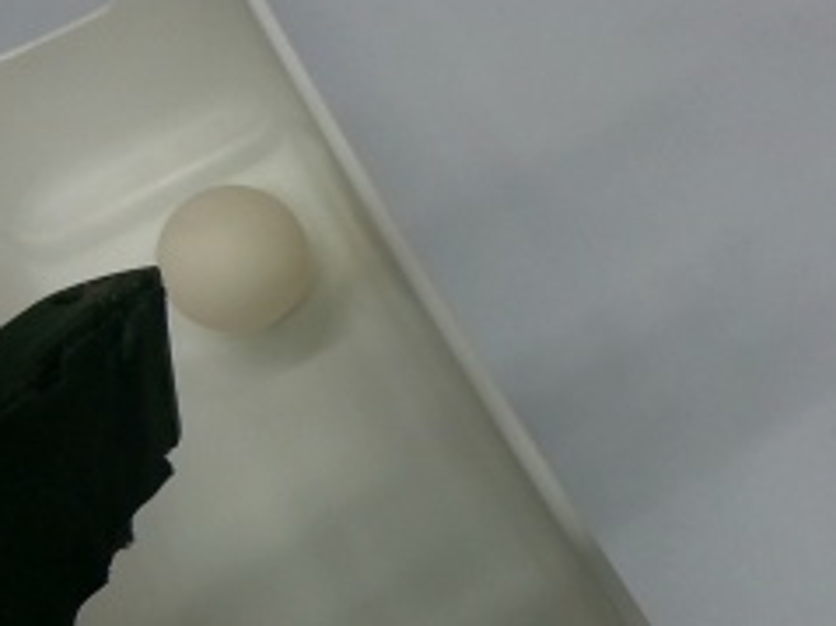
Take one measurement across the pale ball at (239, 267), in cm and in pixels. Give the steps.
Actual size: about 3.5 cm
Opposite edges: (203, 195), (269, 326)
Apparent size = sqrt((269 - 203)^2 + (326 - 195)^2) = 147 px
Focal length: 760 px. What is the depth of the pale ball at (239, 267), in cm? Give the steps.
Depth = focal length * actual size / apparent size = 760 * 3.5 / 147 = 18.1 cm
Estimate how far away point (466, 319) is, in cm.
22.0
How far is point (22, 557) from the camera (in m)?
0.063
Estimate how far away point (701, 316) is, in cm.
21.8
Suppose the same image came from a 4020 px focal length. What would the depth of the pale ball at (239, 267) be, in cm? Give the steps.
Depth = focal length * actual size / apparent size = 4020 * 3.5 / 147 = 95.7 cm
